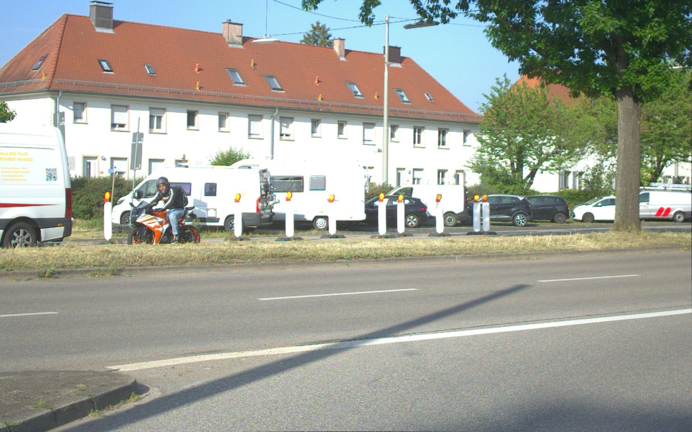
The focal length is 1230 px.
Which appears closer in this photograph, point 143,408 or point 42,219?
point 143,408

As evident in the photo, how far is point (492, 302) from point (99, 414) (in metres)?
9.53

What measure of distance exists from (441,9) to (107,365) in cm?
2484

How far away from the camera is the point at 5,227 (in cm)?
2305

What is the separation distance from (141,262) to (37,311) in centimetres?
499

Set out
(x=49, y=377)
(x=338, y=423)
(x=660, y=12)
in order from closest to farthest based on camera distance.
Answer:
(x=338, y=423), (x=49, y=377), (x=660, y=12)

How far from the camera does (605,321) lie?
49.3ft

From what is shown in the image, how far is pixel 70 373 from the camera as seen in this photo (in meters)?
10.0

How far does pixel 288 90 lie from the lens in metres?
76.9

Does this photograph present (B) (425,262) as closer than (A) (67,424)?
No

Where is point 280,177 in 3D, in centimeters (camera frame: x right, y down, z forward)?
(-240, -131, 4734)

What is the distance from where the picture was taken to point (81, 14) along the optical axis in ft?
231

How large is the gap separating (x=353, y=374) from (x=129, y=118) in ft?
195

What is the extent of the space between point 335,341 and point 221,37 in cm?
6616

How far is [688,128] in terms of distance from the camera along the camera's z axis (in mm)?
74301

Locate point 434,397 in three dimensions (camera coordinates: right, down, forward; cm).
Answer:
(70, 141, 941)

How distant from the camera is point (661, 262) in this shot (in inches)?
1055

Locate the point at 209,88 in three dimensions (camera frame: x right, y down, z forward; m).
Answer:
(-7.83, -7.15, 72.10)

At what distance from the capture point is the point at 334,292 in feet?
57.6

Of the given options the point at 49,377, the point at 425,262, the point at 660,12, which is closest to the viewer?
the point at 49,377

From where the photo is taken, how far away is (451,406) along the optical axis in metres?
8.91

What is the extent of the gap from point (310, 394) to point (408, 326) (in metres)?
4.70

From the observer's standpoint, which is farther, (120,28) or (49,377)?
(120,28)
